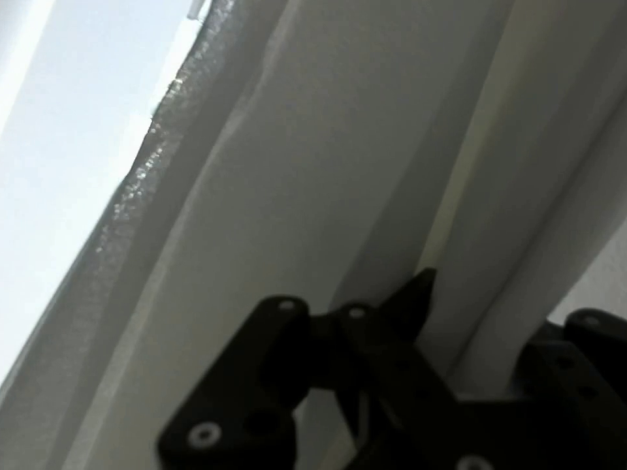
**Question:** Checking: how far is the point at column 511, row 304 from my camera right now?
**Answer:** The depth is 0.115 metres.

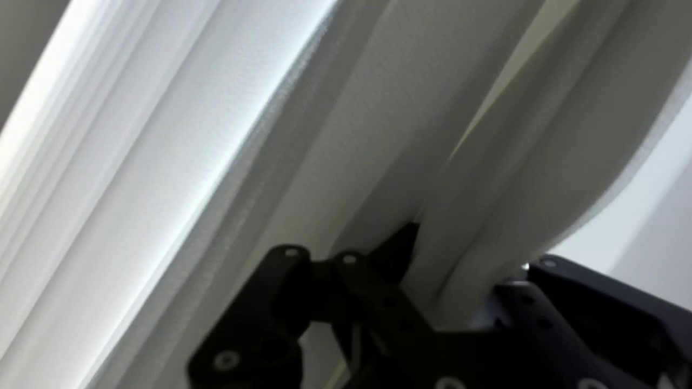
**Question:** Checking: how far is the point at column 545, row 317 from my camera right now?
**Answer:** The depth is 0.091 metres.

